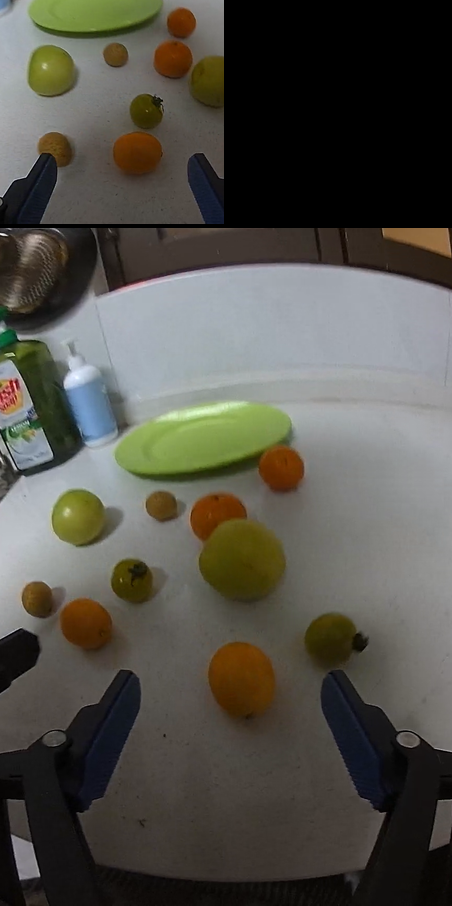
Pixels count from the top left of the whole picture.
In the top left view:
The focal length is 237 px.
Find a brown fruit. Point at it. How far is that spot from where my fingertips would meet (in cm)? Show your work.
Where the fingertips would meet: at (121, 157), depth ≈ 13.1 cm
Brown fruit: at (55, 147), depth ≈ 16.8 cm
Ahead = object depth - fingertip depth = 16.8 - 13.1 = 3.7 cm
Right of the fingertips ≈ -4.9 cm
Down from the fingertips ≈ 0.4 cm
Distance = sqrt(ahead^2 + right^2 + down^2) = sqrt(3.7^2 + (-4.9)^2 + 0.4^2) = 6.2 cm
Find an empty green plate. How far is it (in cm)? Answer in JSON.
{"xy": [95, 5], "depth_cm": 37.9}
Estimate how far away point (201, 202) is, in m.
0.092
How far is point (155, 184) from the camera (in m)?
0.170
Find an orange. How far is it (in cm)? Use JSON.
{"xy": [137, 152], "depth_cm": 16.3}
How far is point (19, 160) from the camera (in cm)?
18.3
